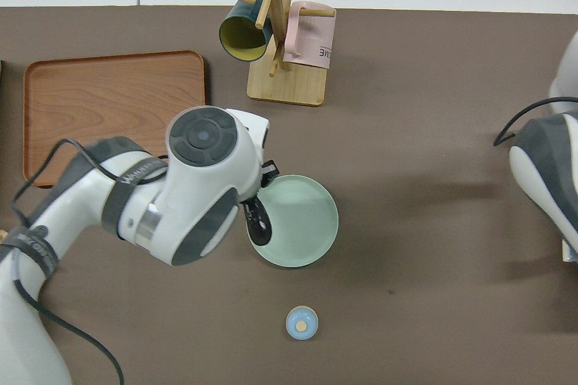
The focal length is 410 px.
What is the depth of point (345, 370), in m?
0.818
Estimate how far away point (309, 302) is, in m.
0.834
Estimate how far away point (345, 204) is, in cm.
85.2
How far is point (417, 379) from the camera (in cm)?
82.0
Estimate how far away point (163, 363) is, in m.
0.817
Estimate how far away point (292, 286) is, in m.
0.841
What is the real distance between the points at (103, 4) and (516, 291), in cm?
105.3
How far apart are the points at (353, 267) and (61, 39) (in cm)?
78.2
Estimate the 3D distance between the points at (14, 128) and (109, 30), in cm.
28.5
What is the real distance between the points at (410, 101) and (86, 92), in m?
0.683
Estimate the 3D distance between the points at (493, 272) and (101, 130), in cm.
85.2
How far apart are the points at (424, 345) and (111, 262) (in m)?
0.654
